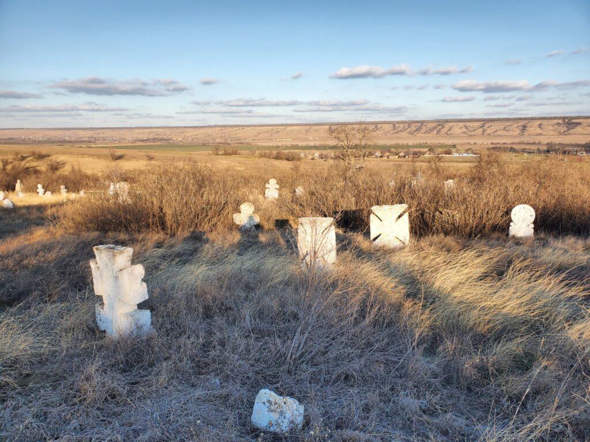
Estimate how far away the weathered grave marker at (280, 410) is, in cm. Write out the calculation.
Opposite edges: (252, 410), (304, 410)
Real span parallel to the image plane ≈ 31.0 cm
Apparent span = 304 - 252 = 52 px
Focal length ≈ 380 px
Depth = focal length × real span / apparent span = 380 × 31.0 / 52 = 226.5 cm
